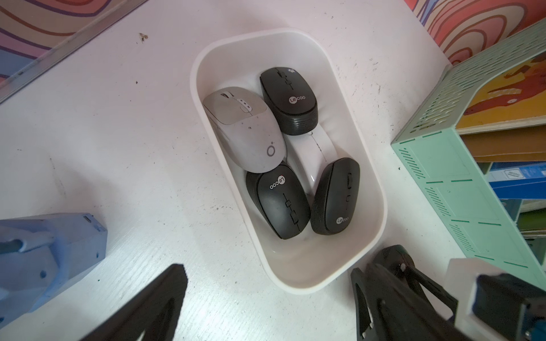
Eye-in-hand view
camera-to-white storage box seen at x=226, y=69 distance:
221 mm
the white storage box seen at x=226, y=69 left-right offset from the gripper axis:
left by 55 mm
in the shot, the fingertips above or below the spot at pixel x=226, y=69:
below
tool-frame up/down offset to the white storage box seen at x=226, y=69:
up by 84 mm
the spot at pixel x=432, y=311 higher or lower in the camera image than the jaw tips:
lower
